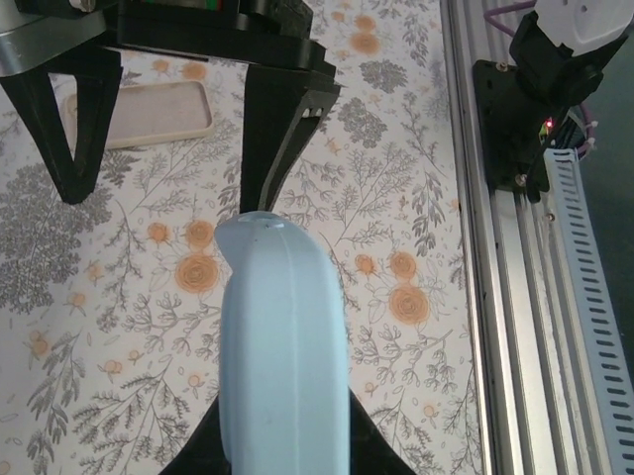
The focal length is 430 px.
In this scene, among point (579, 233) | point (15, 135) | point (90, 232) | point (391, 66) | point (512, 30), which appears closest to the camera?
point (90, 232)

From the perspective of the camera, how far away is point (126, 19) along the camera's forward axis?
13.5cm

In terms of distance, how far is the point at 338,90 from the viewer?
180 mm

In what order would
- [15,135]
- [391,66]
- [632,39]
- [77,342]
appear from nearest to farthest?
[77,342]
[15,135]
[391,66]
[632,39]

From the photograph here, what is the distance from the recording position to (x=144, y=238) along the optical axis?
39.3 centimetres

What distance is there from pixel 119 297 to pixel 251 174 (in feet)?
0.875

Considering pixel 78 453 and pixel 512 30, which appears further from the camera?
pixel 512 30

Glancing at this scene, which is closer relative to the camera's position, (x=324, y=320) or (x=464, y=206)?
(x=324, y=320)

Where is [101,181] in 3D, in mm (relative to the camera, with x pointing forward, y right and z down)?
(409, -215, -56)

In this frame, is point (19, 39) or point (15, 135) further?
point (15, 135)

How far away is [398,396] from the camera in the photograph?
380mm

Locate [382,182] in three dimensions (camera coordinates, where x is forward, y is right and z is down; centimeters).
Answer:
(47.9, 7.1, -6.0)

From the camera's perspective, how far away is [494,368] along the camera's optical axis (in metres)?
0.413

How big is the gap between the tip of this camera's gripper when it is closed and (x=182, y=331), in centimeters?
29.4

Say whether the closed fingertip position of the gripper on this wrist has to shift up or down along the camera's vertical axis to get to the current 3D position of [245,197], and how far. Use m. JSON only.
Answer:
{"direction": "up", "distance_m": 0.050}

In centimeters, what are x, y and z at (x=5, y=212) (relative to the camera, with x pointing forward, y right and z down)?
(37.5, -29.2, -2.4)

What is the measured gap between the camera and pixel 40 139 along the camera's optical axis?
17.2 cm

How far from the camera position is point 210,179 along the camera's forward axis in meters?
0.436

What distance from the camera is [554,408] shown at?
405mm

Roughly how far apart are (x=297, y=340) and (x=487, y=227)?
17.94 inches

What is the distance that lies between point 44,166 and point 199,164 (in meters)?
0.154

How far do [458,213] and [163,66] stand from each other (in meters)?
0.376

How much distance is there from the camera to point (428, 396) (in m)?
0.386

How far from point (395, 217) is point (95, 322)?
1.012 feet

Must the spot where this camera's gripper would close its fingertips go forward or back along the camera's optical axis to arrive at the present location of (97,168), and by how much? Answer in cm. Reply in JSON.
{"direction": "forward", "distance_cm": 11.1}

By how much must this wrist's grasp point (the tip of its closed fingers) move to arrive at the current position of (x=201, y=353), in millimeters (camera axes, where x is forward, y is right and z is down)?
(264, -92, 65)
